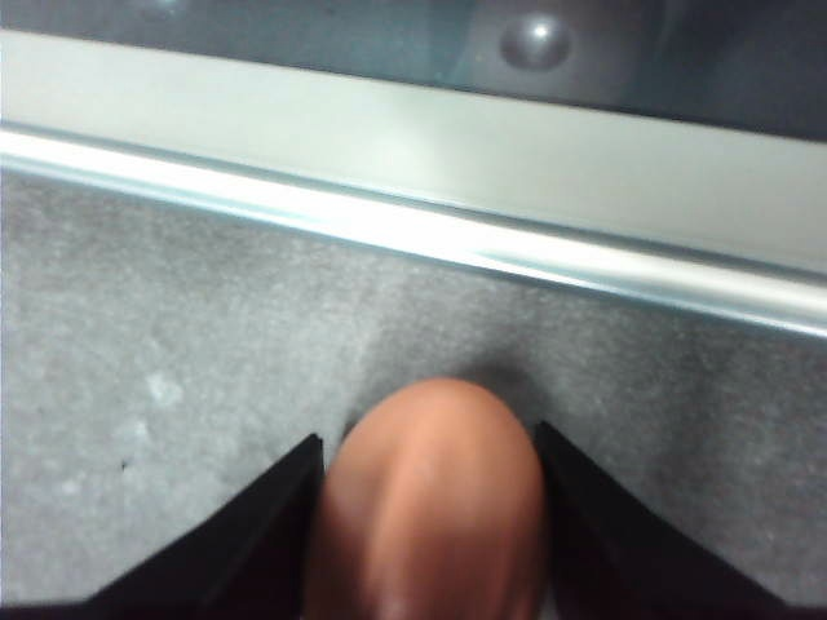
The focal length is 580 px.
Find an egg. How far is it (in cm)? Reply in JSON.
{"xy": [429, 528], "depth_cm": 9.2}
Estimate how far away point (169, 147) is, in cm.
11.9
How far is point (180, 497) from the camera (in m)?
0.14
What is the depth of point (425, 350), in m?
0.14
